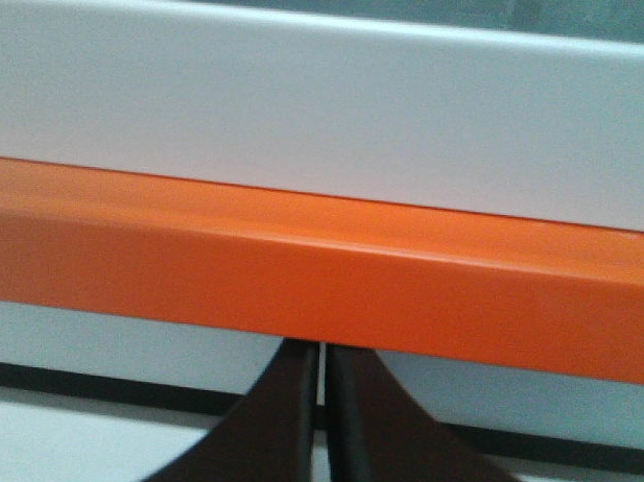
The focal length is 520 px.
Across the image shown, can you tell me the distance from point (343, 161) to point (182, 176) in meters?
0.037

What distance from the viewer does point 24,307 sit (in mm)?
151

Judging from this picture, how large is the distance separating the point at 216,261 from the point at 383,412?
1.65 inches

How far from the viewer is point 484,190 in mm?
107

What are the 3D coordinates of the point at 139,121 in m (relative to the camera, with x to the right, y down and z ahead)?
(-0.039, -0.026, 0.110)

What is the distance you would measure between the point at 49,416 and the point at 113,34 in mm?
118

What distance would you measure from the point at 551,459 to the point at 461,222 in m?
0.086

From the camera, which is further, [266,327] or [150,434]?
[150,434]

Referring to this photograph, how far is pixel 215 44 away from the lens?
3.89 inches

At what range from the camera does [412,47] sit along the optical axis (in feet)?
0.308

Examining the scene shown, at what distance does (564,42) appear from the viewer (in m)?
0.090

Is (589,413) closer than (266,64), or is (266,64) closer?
(266,64)

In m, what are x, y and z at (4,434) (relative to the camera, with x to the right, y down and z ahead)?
(-0.094, 0.057, 0.154)

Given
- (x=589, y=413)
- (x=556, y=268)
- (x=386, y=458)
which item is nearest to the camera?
(x=386, y=458)

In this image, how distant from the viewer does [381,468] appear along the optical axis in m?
0.065

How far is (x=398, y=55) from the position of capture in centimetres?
9.5

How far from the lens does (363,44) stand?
9.5 cm

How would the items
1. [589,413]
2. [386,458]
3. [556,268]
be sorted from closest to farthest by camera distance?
[386,458] < [556,268] < [589,413]

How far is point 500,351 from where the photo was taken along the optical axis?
99 mm

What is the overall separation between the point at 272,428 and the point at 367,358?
0.098 feet

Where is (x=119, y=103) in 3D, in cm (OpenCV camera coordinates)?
(-4.3, -2.9, 10.8)

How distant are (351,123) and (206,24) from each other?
33mm

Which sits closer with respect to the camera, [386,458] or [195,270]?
[386,458]
